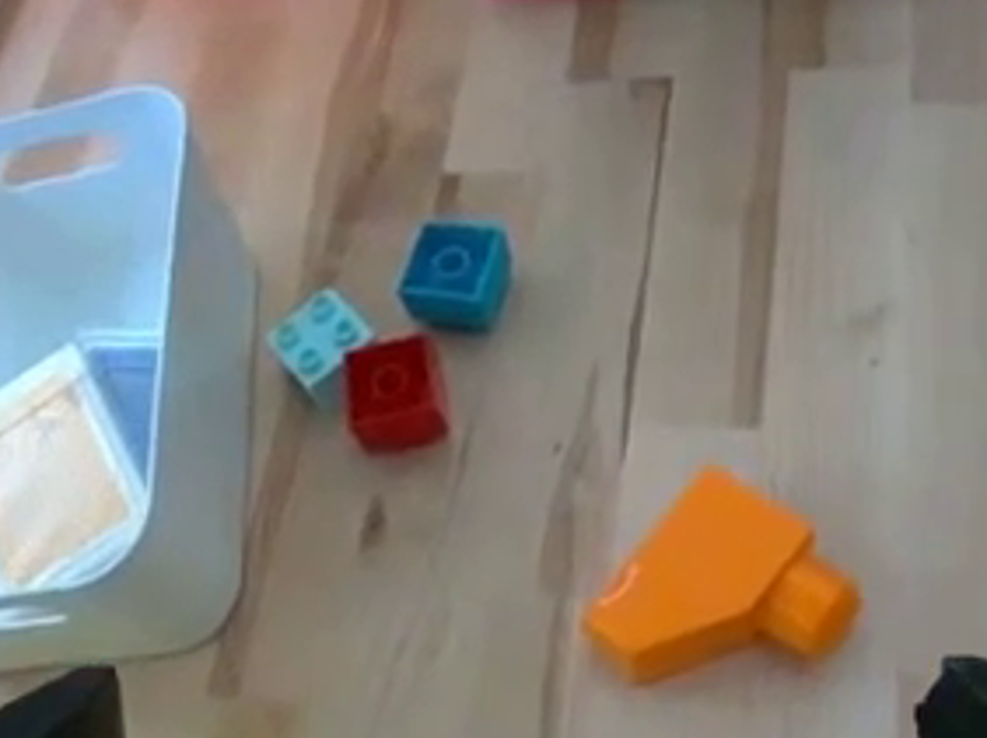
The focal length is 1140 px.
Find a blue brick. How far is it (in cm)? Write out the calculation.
Pixel: (453, 288)
Opposite edges: (406, 269), (510, 282)
Size in pixels = sqrt((510 - 406)^2 + (282 - 269)^2) = 105 px
True size: about 3.9 cm
Distance = focal length * true size / size in pixels = 1140 * 3.9 / 105 = 42.3 cm
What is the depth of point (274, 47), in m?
0.519
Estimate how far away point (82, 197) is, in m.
0.451
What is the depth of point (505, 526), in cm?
38.6
